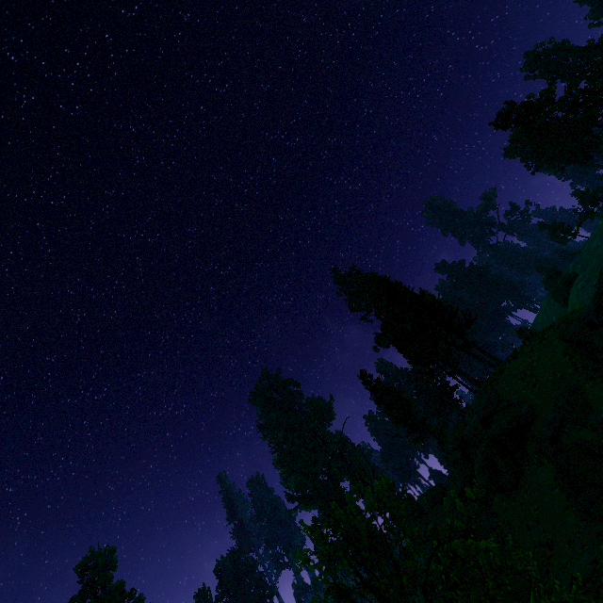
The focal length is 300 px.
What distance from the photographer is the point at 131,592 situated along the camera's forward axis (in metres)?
69.1

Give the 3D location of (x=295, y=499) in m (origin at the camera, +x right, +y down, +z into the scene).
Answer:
(-1.55, 50.24, 76.38)

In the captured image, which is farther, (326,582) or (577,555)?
(577,555)

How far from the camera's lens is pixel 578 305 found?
5084 centimetres

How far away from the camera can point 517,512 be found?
20.9 m

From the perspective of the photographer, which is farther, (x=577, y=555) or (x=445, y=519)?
(x=445, y=519)

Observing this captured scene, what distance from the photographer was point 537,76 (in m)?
70.8

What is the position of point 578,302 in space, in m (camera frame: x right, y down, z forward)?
(46.53, 0.24, 50.56)

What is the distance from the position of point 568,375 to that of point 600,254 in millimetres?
51902

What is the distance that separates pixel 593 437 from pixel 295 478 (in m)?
71.2

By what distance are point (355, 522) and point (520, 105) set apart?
5429 cm

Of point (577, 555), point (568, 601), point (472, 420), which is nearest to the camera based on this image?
point (568, 601)

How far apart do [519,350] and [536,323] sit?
211ft

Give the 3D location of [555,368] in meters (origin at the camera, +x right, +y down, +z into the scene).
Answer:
(16.30, 4.33, 19.36)

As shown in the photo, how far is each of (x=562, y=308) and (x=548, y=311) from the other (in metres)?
6.61

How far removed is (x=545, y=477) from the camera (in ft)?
60.1

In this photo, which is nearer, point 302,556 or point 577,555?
point 302,556

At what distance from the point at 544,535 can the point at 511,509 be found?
3779 mm

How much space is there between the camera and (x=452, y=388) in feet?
122

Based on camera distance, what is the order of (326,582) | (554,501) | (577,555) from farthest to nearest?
(554,501) > (577,555) > (326,582)

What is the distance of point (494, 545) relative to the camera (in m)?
6.28

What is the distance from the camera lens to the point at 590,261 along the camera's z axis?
55531 mm

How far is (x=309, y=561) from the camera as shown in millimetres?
7215
